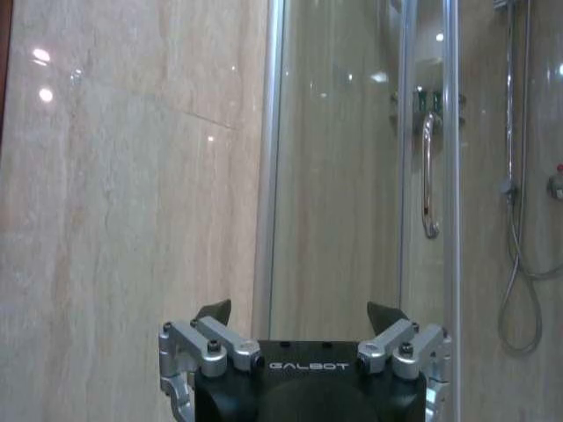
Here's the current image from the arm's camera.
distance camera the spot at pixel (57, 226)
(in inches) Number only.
17.8
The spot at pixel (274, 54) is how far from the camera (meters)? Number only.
0.716
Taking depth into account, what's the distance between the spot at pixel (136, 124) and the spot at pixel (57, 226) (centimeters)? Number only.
17.9
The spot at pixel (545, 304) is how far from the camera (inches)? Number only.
35.5
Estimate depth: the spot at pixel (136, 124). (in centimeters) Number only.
52.3
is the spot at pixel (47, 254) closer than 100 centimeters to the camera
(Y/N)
Y
